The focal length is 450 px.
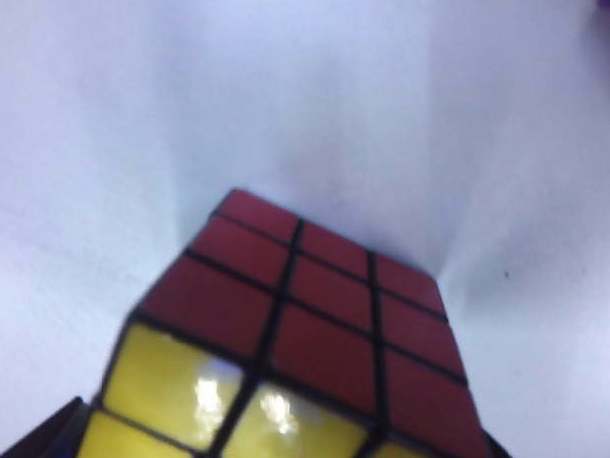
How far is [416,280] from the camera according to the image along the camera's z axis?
0.117m

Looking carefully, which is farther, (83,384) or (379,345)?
(83,384)

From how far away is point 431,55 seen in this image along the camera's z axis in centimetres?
10.1

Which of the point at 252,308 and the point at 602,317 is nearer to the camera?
the point at 252,308

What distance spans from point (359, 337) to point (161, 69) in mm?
79

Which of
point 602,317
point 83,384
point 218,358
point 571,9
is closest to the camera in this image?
point 218,358

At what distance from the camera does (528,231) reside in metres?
0.113

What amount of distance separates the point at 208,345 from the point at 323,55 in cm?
7.0

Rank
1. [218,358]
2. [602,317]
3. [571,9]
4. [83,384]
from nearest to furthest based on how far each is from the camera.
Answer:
[218,358] → [571,9] → [602,317] → [83,384]

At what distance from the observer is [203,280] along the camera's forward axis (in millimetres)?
82

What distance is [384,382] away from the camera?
7.8 cm

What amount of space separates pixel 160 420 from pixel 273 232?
0.047 meters

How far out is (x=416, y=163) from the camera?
0.111 meters

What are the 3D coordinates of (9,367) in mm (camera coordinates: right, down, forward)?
(-102, 48, 157)

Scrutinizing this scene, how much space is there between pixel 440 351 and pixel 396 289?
0.77 inches

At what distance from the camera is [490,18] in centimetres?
9.7

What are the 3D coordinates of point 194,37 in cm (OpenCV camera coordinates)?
(-2.6, -4.5, 10.7)

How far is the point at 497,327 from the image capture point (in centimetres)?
12.4

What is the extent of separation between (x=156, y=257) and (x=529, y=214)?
0.101 meters

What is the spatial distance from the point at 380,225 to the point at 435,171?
1.9 centimetres

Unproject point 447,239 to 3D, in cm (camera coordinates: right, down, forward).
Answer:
(3.7, 0.3, 11.7)

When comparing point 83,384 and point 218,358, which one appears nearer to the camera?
point 218,358

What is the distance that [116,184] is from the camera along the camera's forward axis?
124mm
